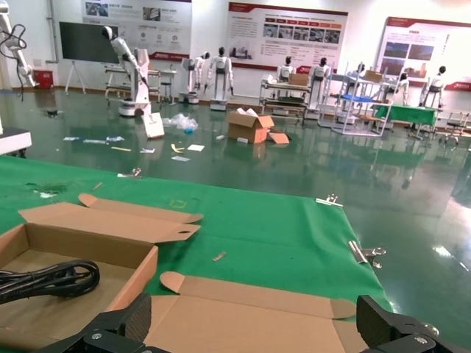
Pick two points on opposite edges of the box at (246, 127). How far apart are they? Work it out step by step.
Physical size ≈ 59.6 cm
Opposite edges: (229, 125), (267, 130)
Apparent size = √((267 − 229)² + (130 − 125)²) = 38 px
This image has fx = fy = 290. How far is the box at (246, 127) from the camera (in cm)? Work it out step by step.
Depth = focal length × physical size ÷ apparent size = 290 × 59.6 ÷ 38 = 454.8 cm
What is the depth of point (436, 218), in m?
2.628
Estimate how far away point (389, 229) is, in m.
2.372
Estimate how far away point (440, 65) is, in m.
6.042
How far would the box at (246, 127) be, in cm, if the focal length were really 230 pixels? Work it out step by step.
Depth = focal length × physical size ÷ apparent size = 230 × 59.6 ÷ 38 = 360.7 cm
